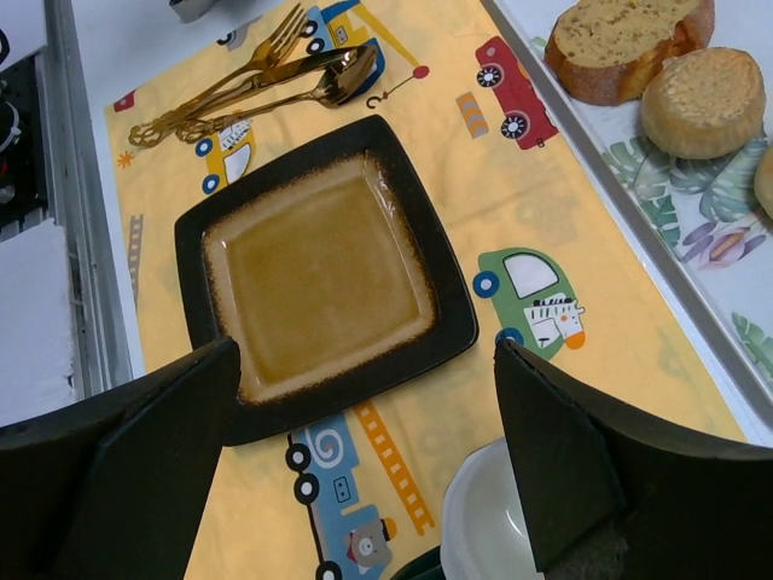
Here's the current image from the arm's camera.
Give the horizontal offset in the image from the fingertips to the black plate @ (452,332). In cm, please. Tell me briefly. Best guess: 4.7 cm to the right.
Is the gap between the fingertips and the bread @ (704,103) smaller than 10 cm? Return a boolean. False
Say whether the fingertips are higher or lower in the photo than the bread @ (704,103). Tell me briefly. The fingertips are lower in the photo.
